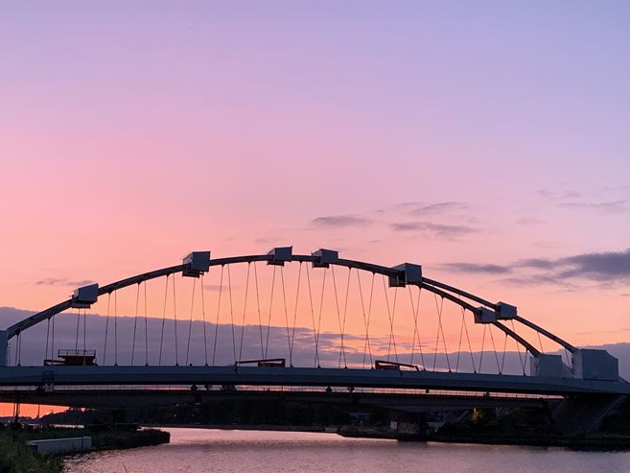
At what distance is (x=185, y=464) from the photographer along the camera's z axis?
69.9 metres

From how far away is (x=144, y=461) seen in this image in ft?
239

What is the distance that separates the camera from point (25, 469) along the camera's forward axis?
3701 centimetres

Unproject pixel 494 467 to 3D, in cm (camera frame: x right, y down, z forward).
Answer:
(1461, 1885, 7359)

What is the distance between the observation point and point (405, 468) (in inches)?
2805

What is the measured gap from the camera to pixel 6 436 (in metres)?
70.8

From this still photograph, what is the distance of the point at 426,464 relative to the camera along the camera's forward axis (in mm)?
76936

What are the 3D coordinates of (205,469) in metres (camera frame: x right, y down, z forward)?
(-7.96, 16.98, 65.15)

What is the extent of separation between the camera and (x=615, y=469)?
7332cm

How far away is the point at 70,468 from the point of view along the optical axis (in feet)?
194

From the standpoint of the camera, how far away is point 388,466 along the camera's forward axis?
73.2 meters
